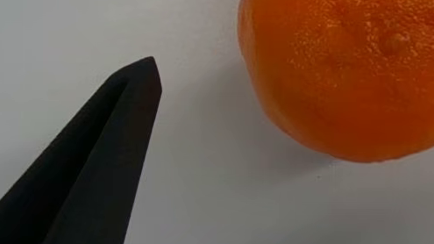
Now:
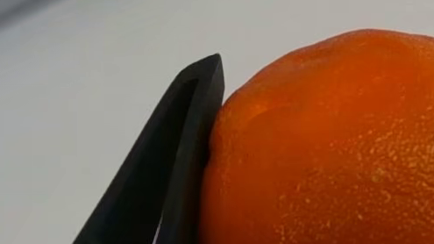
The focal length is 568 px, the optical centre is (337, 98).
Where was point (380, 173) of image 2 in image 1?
moved
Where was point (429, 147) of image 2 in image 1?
moved
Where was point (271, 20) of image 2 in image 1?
out of view
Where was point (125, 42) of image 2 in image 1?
out of view
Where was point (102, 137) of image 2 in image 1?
out of view
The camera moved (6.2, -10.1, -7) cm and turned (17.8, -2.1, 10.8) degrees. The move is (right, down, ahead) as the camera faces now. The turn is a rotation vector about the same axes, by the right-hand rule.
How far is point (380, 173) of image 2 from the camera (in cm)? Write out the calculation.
Same point in image 1: it moved, so can't triangulate
Depth by eye ≈ 7.9 cm
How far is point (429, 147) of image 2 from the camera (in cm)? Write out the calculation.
Same point in image 1: it moved, so can't triangulate
Depth by eye ≈ 8.1 cm
